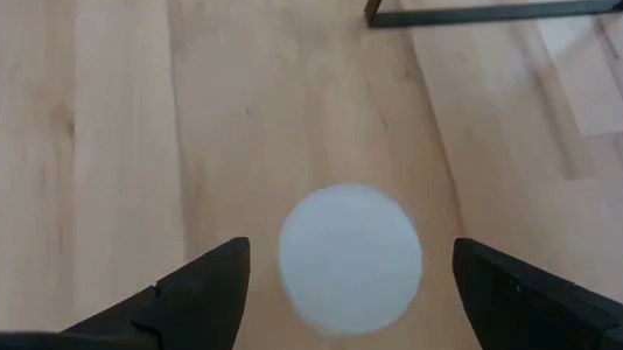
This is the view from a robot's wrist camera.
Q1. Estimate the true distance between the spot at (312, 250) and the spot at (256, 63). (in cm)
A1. About 12.8 centimetres, straight-line.

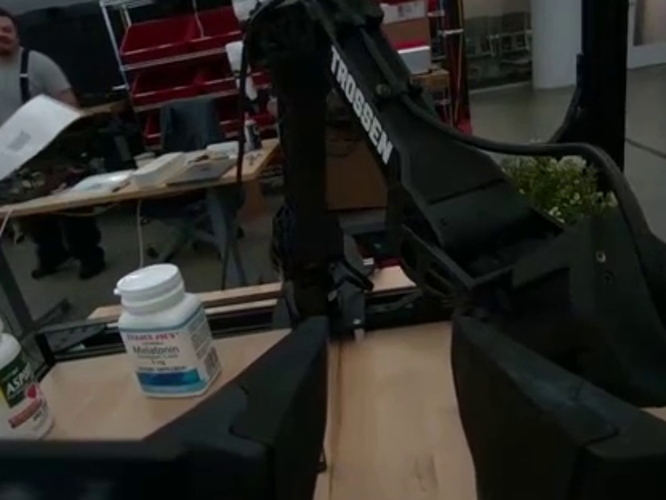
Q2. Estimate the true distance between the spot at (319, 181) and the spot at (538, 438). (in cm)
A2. About 49.0 centimetres, straight-line.

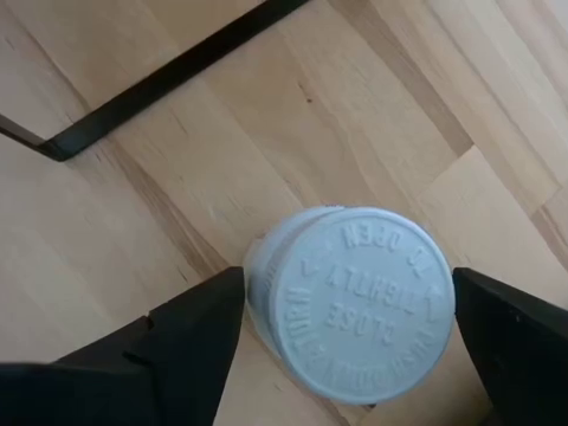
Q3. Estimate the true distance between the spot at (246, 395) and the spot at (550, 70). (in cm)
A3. About 22.5 centimetres, straight-line.

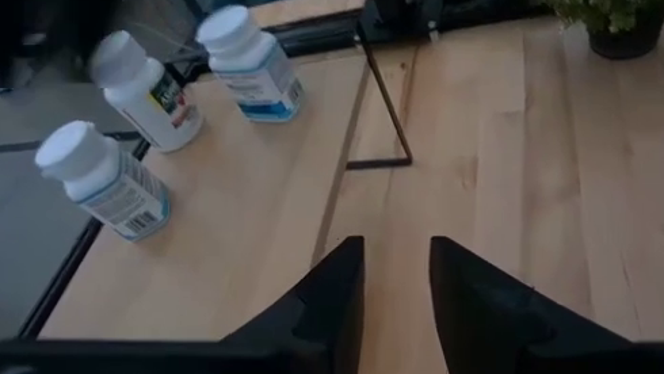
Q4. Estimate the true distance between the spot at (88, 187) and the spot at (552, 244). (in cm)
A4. About 36.0 centimetres, straight-line.

